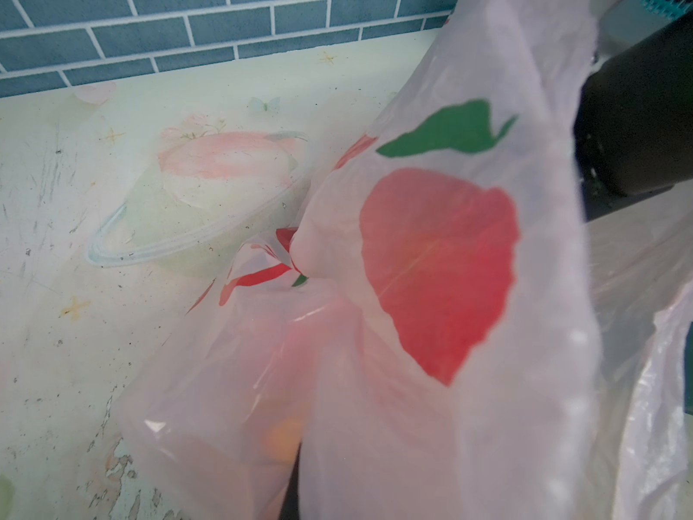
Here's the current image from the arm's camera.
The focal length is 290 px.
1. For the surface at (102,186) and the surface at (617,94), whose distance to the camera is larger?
The surface at (102,186).
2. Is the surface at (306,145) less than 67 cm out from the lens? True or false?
True.
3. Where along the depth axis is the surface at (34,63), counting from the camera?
36.1 cm.
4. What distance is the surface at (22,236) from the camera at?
25.5 cm.
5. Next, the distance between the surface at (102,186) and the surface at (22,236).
8.5 cm.
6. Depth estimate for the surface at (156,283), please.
25.3 cm.
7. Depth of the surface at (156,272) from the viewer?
25.8 cm.
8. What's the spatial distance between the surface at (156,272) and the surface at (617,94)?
31.3 cm.
